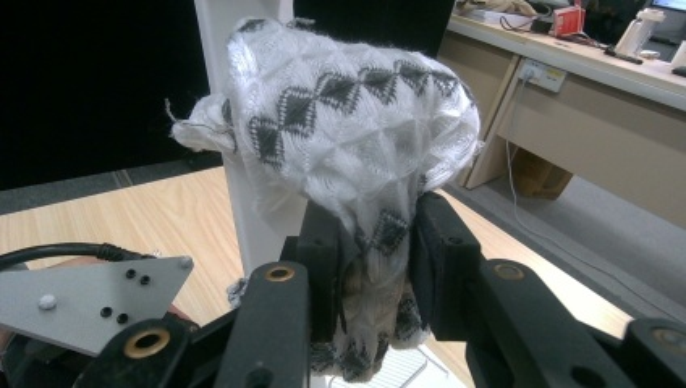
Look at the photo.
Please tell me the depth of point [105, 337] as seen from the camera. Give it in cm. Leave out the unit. 15.0
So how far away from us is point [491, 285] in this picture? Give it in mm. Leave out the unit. 67
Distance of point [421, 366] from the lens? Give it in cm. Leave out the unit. 28.6
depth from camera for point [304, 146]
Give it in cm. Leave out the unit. 8.6
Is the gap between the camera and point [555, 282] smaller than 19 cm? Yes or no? no
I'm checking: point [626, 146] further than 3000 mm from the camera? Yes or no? no
